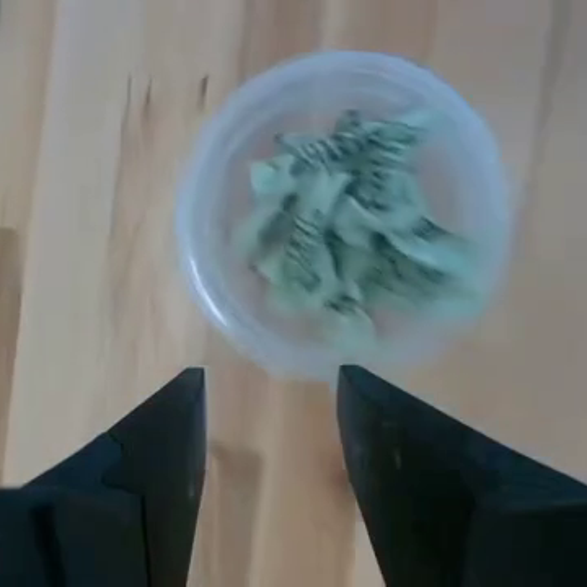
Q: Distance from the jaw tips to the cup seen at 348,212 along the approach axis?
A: 71 mm
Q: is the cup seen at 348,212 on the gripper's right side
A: yes
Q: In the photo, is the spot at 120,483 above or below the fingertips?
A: below
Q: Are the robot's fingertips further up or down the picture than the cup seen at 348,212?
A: down
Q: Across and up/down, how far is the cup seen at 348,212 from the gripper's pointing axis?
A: 28 mm to the right / 24 mm up
